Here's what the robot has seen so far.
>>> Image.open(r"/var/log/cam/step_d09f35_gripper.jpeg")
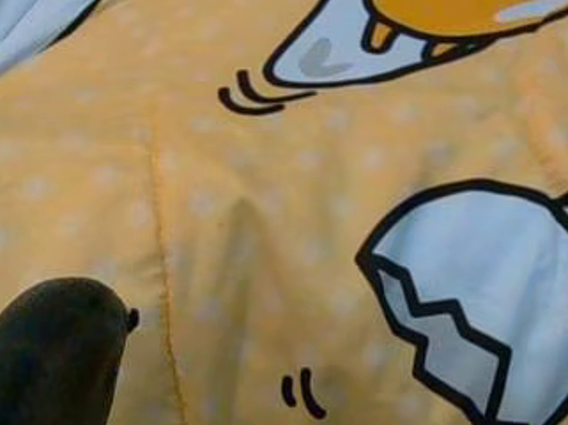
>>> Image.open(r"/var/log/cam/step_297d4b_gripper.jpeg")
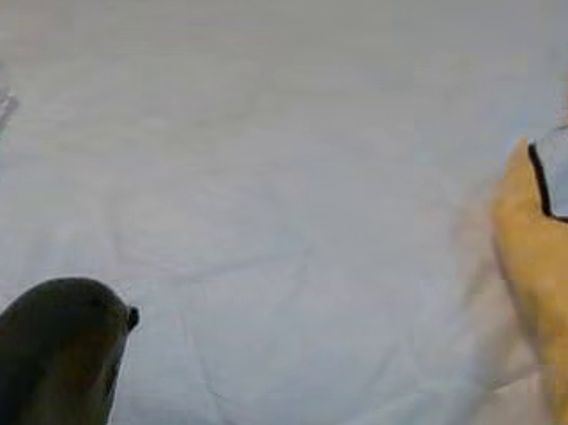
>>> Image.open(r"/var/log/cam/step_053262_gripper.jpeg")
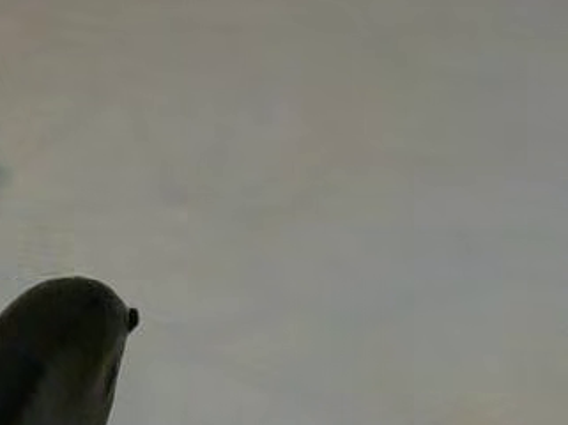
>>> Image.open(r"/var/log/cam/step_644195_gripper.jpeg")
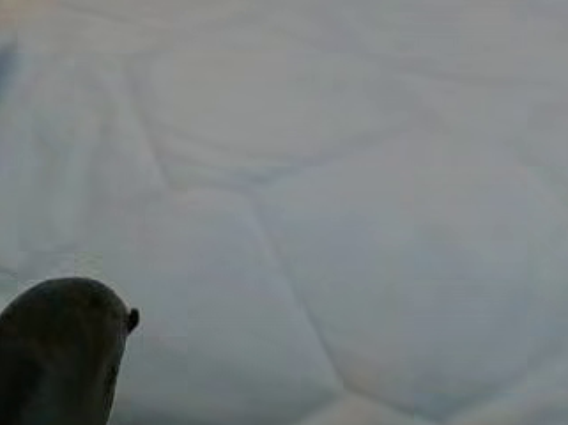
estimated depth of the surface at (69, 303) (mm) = 89
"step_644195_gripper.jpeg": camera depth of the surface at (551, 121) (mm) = 290
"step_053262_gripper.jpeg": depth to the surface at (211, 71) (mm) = 537
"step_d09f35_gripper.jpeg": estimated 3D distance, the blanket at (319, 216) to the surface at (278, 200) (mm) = 18
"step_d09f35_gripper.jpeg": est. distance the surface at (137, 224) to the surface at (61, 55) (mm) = 130
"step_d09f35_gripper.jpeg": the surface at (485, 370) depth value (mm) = 286
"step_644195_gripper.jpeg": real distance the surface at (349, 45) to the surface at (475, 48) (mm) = 59
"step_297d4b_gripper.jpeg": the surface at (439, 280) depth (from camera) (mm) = 400
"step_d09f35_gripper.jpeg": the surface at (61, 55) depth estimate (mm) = 376
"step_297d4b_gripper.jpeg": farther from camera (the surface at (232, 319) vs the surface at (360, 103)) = surface at (360, 103)
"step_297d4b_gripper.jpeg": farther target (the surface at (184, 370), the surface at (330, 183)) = surface at (330, 183)
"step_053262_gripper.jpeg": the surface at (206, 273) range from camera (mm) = 356
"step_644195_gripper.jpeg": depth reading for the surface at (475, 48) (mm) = 328
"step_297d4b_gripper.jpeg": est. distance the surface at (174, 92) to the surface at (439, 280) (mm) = 332
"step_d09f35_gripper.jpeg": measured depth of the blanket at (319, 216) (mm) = 301
